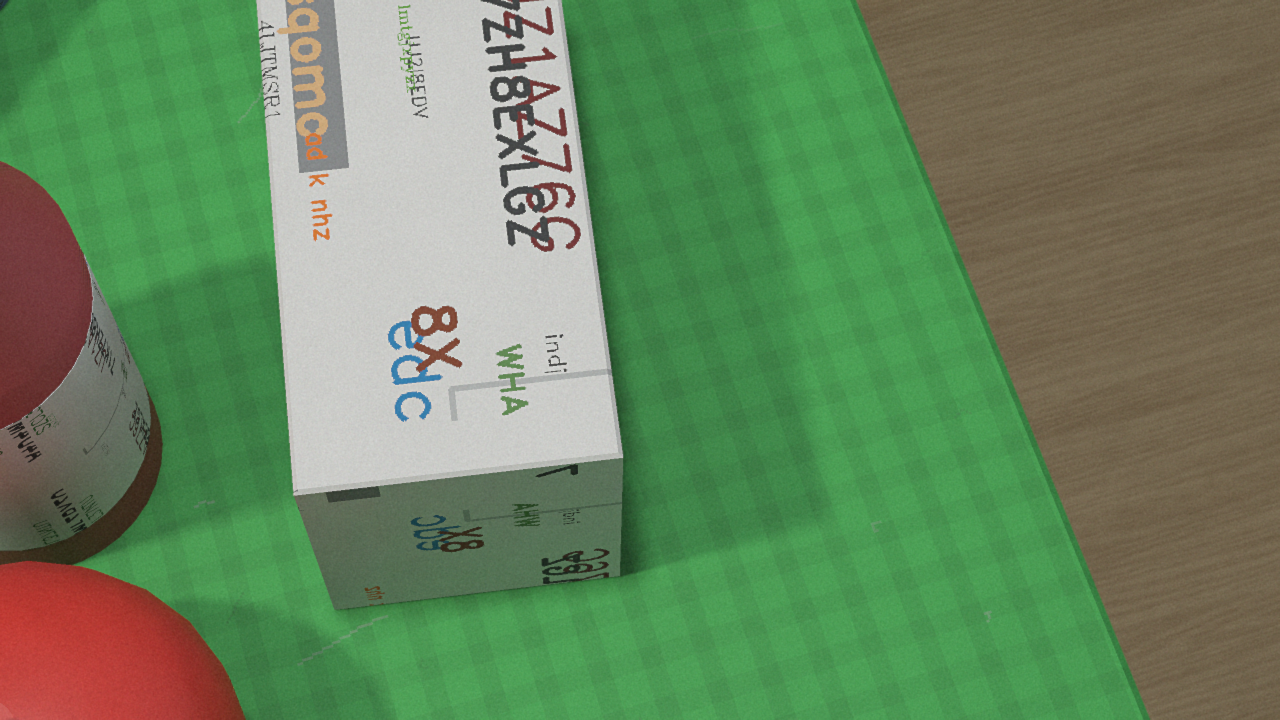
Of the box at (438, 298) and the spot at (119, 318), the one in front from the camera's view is the box at (438, 298).
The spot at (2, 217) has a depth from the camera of 39.7 centimeters.
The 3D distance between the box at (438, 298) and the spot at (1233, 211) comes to 116.3 centimeters.
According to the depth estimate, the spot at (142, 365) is 49.9 centimeters from the camera.
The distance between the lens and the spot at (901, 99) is 153.7 centimeters.
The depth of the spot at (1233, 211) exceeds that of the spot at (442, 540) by 106.2 centimeters.
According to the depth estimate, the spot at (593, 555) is 46.7 centimeters from the camera.
